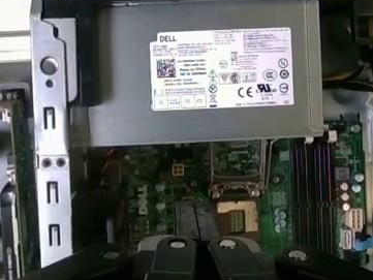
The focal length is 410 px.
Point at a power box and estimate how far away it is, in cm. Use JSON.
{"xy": [202, 73], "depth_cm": 22.3}
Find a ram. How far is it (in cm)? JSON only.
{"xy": [312, 192], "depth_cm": 36.5}
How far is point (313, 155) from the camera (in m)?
0.363
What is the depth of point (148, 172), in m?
0.367
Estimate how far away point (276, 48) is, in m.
0.224
